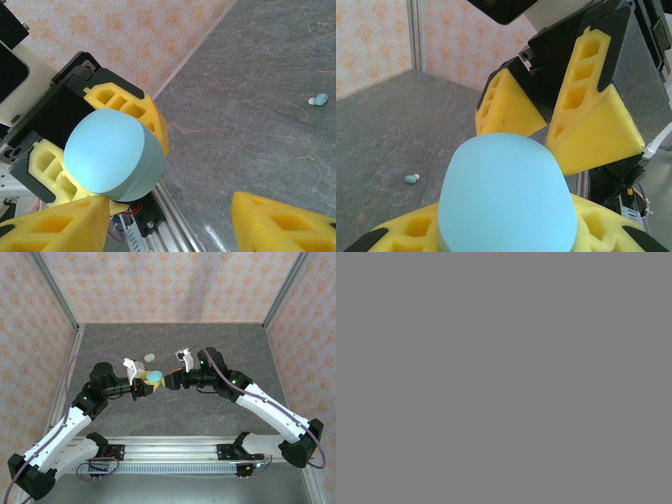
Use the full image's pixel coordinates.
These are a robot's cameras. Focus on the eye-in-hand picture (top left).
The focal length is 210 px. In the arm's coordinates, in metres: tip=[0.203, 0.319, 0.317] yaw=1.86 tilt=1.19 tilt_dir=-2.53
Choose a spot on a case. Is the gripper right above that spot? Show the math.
Case: at (107, 152)
Spot straight below the gripper: (300, 247)
Gap right in the picture ~ -0.015 m
Gap up in the picture ~ 0.018 m
Picture right, in the arm's axes = (cos(yaw), sin(yaw)) = (cos(1.86), sin(1.86)) = (-0.285, 0.958)
Picture up, in the arm's axes = (-sin(yaw), cos(yaw)) = (-0.958, -0.285)
Move = gap right * picture right + gap up * picture up = -0.015 * (-0.285, 0.958) + 0.018 * (-0.958, -0.285) = (-0.013, -0.019) m
Goal = tip + move = (0.203, 0.319) + (-0.013, -0.019) = (0.190, 0.300) m
Length of the move = sqrt((-0.013)**2 + (-0.019)**2) = 0.023 m
Lined up (within 0.02 m)? 0.023 >= 0.02, so no
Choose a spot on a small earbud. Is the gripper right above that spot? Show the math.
Small earbud: at (318, 99)
Spot straight below the gripper: (300, 247)
Gap right in the picture ~ 0.102 m
Gap up in the picture ~ 0.211 m
Picture right, in the arm's axes = (cos(yaw), sin(yaw)) = (cos(1.86), sin(1.86)) = (-0.285, 0.958)
Picture up, in the arm's axes = (-sin(yaw), cos(yaw)) = (-0.958, -0.285)
Move = gap right * picture right + gap up * picture up = 0.102 * (-0.285, 0.958) + 0.211 * (-0.958, -0.285) = (-0.231, 0.038) m
Goal = tip + move = (0.203, 0.319) + (-0.231, 0.038) = (-0.028, 0.357) m
Length of the move = sqrt((-0.231)**2 + 0.038**2) = 0.234 m
Lined up (within 0.02 m)? 0.234 >= 0.02, so no
